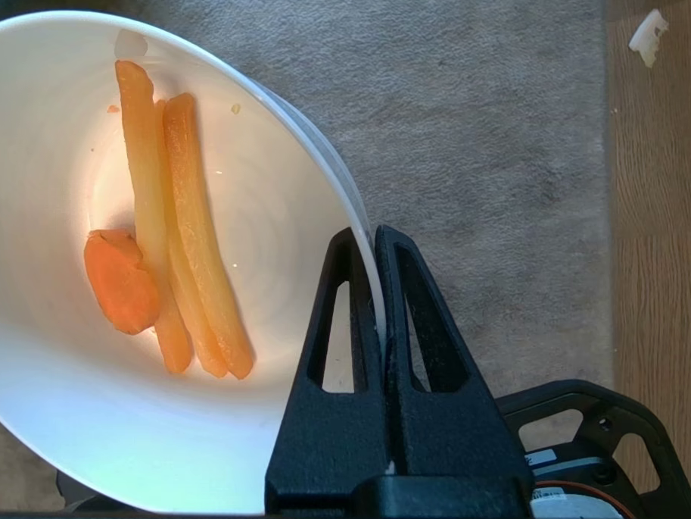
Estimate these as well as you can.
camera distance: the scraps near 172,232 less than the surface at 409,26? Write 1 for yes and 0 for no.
1
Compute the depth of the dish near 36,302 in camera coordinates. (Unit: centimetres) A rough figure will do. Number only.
14
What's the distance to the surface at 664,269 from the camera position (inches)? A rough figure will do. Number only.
29
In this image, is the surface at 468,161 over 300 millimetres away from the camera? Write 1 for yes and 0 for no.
1
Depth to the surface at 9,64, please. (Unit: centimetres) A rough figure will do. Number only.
10
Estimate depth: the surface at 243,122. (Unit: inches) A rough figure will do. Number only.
5
